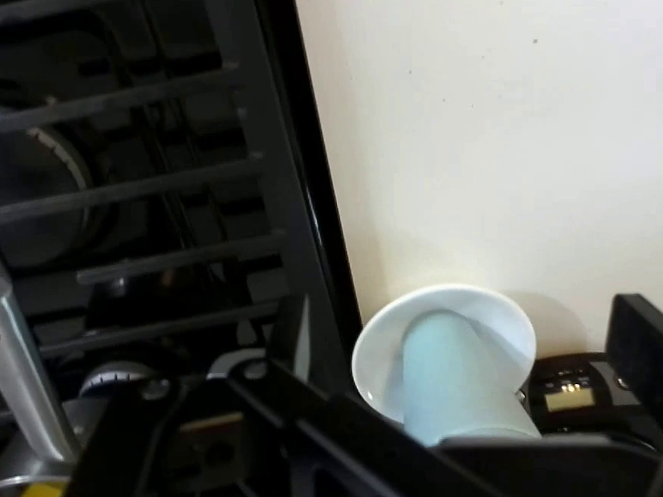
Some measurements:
How far into the scene is the point at <256, 318>, counting from the camera?
(a) 21.0cm
(b) 40.4cm
b
Camera-to-point at <535, 375> range?
(a) 43.6cm
(b) 13.1cm
(c) 23.9cm
(d) 7.2cm
a
Tell me how far into the scene the plate at <381, 359> sits, measured from the camera.
(a) 40.3cm
(b) 80.7cm
a
Is the point at <345, 53> out past 20cm from the camera?
(a) No
(b) Yes
b
Straight-line distance, the plate at <381, 359> to the point at <246, 395>?
(a) 17.8cm
(b) 30.3cm
(c) 87.7cm
(d) 51.6cm
b
Find the depth of the point at <246, 395>.
(a) 10.9cm
(b) 21.2cm
a
Let me know the depth of the point at <374, 279>.
(a) 40.9cm
(b) 22.6cm
a
distance camera the point at <425, 238>
(a) 178.1cm
(b) 39.4cm
(c) 83.7cm
b
